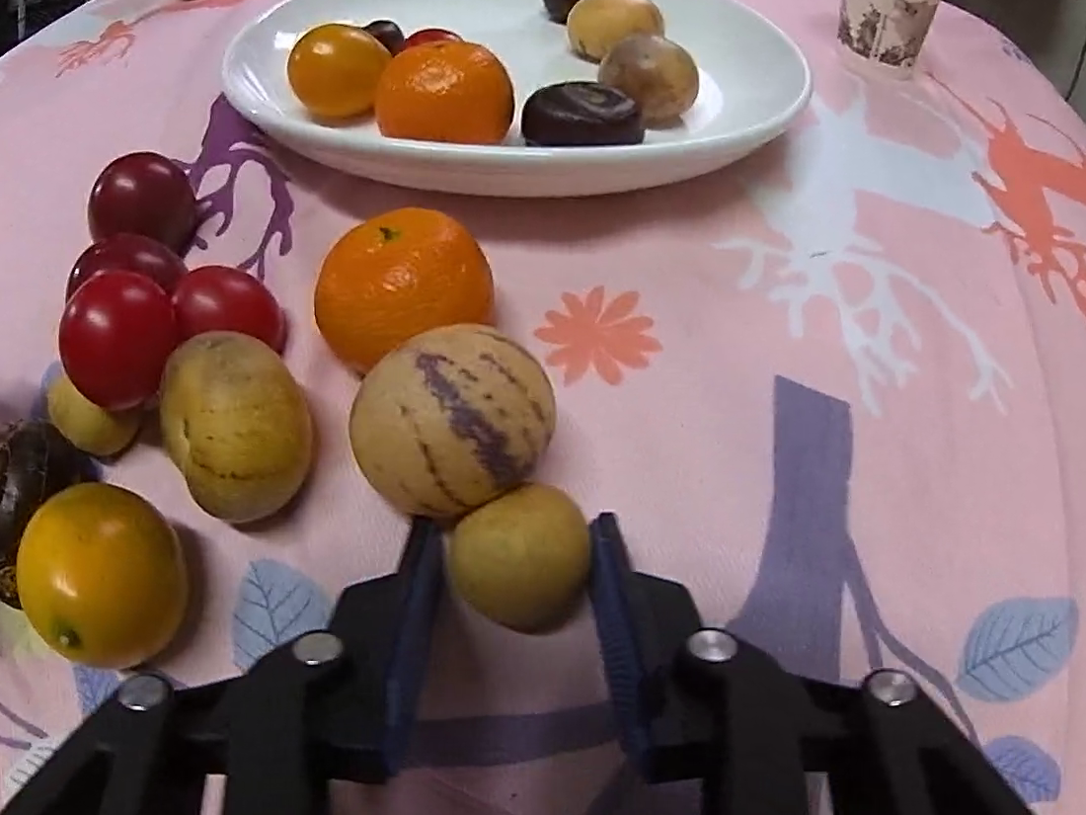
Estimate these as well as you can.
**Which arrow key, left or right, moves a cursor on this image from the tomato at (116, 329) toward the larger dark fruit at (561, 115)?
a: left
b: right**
b: right

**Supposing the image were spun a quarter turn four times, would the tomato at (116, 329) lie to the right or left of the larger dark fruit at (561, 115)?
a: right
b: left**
b: left

